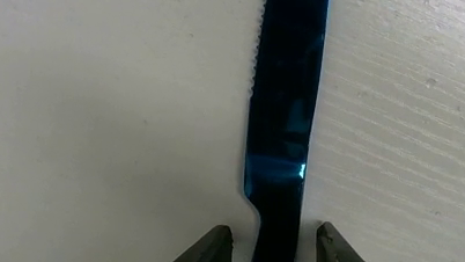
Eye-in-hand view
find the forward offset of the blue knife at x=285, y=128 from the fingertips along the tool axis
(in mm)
22 mm.
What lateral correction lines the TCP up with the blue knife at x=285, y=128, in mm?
Right by 4 mm.
